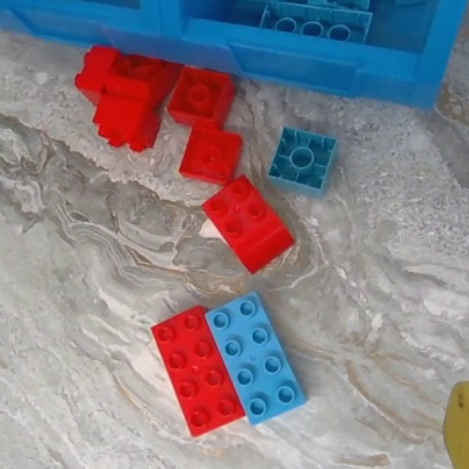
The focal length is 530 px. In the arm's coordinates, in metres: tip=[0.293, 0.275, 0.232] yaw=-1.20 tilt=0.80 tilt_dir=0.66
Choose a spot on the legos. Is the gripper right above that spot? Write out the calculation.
Legos: at (248, 224)
Going straight down, the gripper lands at: (301, 392)
Offset right in the picture ≈ -0.021 m
Offset up in the picture ≈ 0.091 m
Picture right, in the arm's axes = (cos(yaw), sin(yaw)) = (cos(-1.20), sin(-1.20)) = (0.362, -0.932)
Picture up, in the arm's axes = (-sin(yaw), cos(yaw)) = (0.932, 0.362)
Move = offset right × picture right + offset up × picture up = -0.021 × (0.362, -0.932) + 0.091 × (0.932, 0.362) = (0.077, 0.053) m
Target = tip + move = (0.293, 0.275) + (0.077, 0.053) = (0.370, 0.328) m
Length of the move = √(0.077² + 0.053²) = 0.093 m
Lined up (within 0.02 m)? 0.093 ≥ 0.02, so no
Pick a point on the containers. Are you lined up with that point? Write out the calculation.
Containers: at (76, 21)
Going straight down, the gripper lands at: (301, 392)
Offset right in the picture ≈ -0.109 m
Offset up in the picture ≈ 0.215 m
Picture right, in the arm's axes = (cos(yaw), sin(yaw)) = (cos(-1.20), sin(-1.20)) = (0.362, -0.932)
Picture up, in the arm's axes = (-sin(yaw), cos(yaw)) = (0.932, 0.362)
Move = offset right × picture right + offset up × picture up = -0.109 × (0.362, -0.932) + 0.215 × (0.932, 0.362) = (0.161, 0.179) m
Target = tip + move = (0.293, 0.275) + (0.161, 0.179) = (0.454, 0.454) m
Length of the move = √(0.161² + 0.179²) = 0.241 m
Lined up (within 0.02 m)? 0.241 ≥ 0.02, so no
